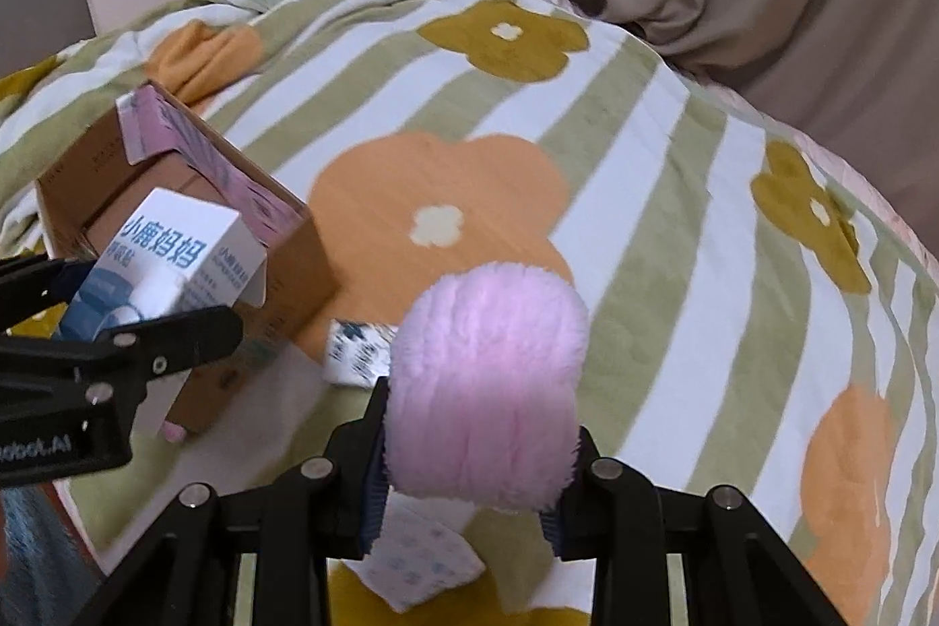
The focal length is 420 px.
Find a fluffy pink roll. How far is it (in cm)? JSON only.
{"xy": [492, 348], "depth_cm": 8.1}
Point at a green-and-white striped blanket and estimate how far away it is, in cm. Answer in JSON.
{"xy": [776, 350], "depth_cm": 29.6}
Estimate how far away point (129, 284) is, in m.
0.116
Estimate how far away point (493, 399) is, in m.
0.076
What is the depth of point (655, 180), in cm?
43.0
